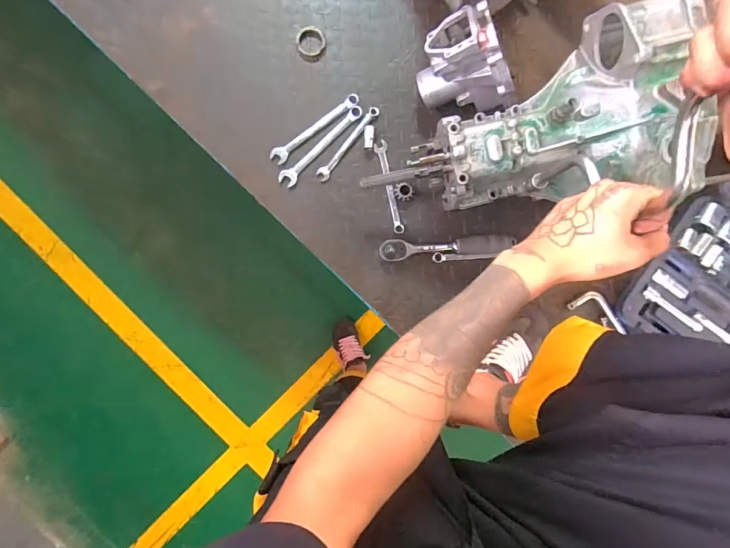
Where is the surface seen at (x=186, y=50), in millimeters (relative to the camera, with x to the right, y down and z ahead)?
(-325, -406, 690)

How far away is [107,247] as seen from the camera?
1.487 m

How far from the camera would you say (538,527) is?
14.35 inches

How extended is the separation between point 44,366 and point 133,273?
0.554 meters

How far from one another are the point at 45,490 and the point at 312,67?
185.5cm

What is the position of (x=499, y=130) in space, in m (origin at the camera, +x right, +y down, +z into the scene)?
(0.188, -0.201, 0.531)

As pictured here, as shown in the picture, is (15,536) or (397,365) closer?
(397,365)

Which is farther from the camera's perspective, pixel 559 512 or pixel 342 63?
pixel 342 63

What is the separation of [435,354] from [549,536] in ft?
0.723

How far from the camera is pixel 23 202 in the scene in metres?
1.467

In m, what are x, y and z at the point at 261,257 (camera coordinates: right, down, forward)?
(-0.411, -0.066, 1.508)

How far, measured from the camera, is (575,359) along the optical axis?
1.506 feet

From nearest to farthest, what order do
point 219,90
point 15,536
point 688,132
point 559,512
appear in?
point 688,132 → point 559,512 → point 219,90 → point 15,536

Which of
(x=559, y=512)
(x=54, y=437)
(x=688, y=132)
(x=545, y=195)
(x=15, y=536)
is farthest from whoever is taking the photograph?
(x=54, y=437)

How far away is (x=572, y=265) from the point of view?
32.8 cm

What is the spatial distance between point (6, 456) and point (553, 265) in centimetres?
203.4

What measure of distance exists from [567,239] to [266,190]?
1.705 ft

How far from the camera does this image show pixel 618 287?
71.4 cm

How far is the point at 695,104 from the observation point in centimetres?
26.0

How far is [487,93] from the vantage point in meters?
0.626

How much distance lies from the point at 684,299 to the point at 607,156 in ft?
1.247

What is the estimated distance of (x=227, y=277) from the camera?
150.9 cm

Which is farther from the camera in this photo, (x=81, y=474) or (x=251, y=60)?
(x=81, y=474)
